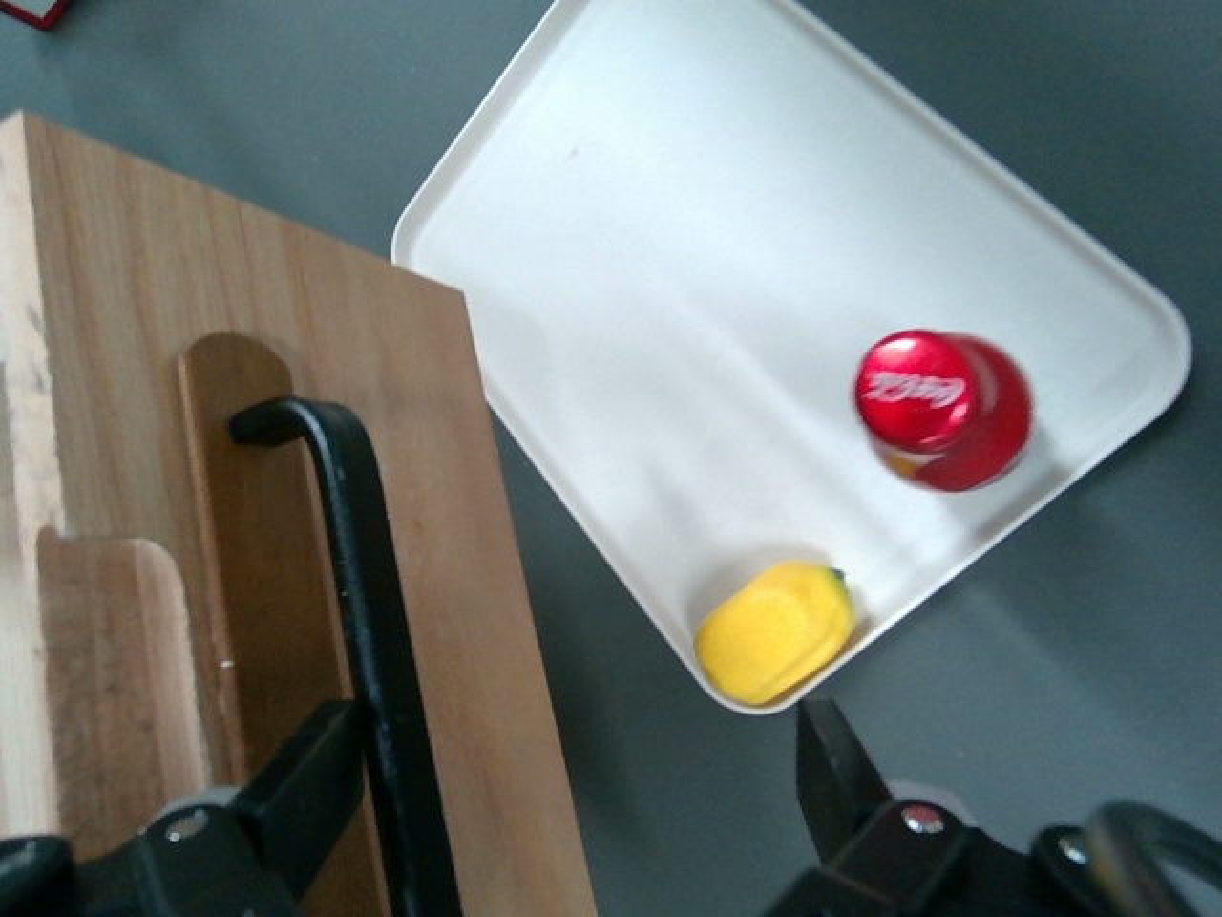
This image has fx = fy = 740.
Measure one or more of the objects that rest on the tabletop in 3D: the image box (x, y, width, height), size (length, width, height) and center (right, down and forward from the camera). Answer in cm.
red object: [855, 329, 178, 162], [5.2, 5.0, 12.0], [13.0, -1.5, 28.0] cm

